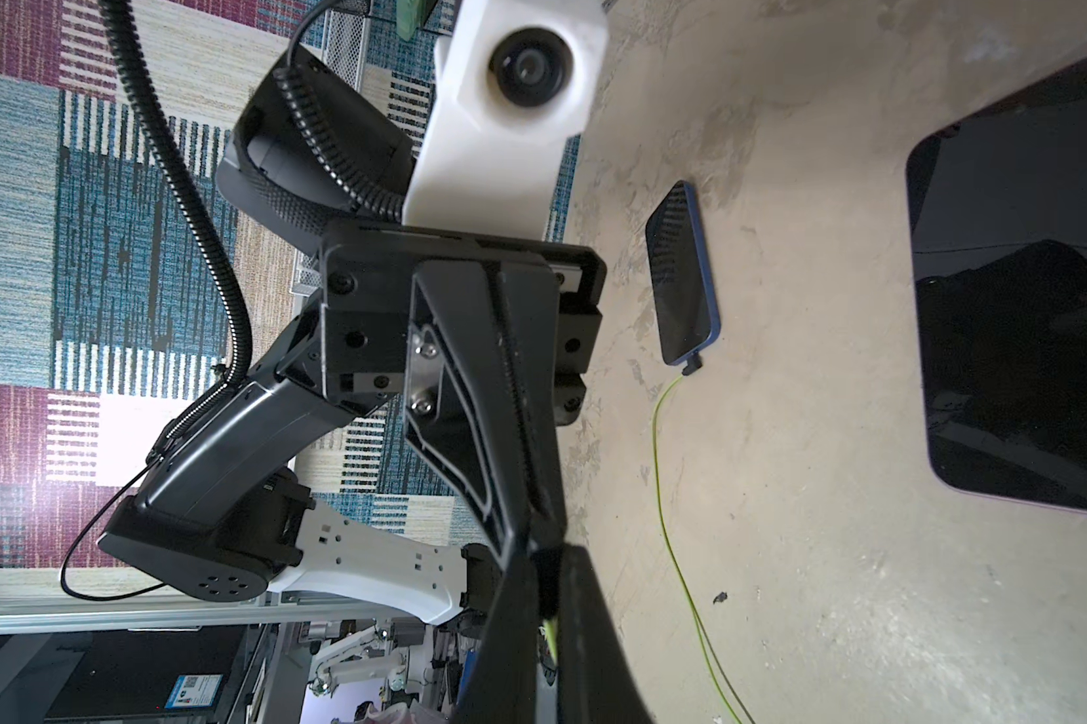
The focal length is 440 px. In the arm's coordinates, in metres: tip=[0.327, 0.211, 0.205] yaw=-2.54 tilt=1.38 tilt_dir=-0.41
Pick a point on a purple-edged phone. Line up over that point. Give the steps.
Purple-edged phone: at (1046, 242)
Going straight down, the gripper lands at: (549, 579)
Gap right in the picture: about 0.044 m
Gap up in the picture: about 0.106 m
Picture right, in the arm's axes = (cos(yaw), sin(yaw)) = (cos(-2.54), sin(-2.54)) = (-0.824, -0.566)
Picture up, in the arm's axes = (-sin(yaw), cos(yaw)) = (0.566, -0.824)
Move = gap right * picture right + gap up * picture up = 0.044 * (-0.824, -0.566) + 0.106 * (0.566, -0.824) = (0.024, -0.112) m
Target = tip + move = (0.327, 0.211) + (0.024, -0.112) = (0.351, 0.099) m
Length of the move = sqrt(0.024^2 + (-0.112)^2) = 0.115 m
Lined up to begin with (within 0.02 m)? 0.115 >= 0.02, so no
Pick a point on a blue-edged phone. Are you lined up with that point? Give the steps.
Blue-edged phone: at (687, 312)
Going straight down, the gripper lands at: (549, 579)
Gap right in the picture: about -0.162 m (measured parallel to the ground, though from here the point appears right of the landing spot)
Gap up in the picture: about 0.196 m
Picture right, in the arm's axes = (cos(yaw), sin(yaw)) = (cos(-2.54), sin(-2.54)) = (-0.824, -0.566)
Picture up, in the arm's axes = (-sin(yaw), cos(yaw)) = (0.566, -0.824)
Move = gap right * picture right + gap up * picture up = -0.162 * (-0.824, -0.566) + 0.196 * (0.566, -0.824) = (0.244, -0.070) m
Target = tip + move = (0.327, 0.211) + (0.244, -0.070) = (0.571, 0.141) m
Length of the move = sqrt(0.244^2 + (-0.070)^2) = 0.254 m
Lined up (within 0.02 m)? 0.254 >= 0.02, so no
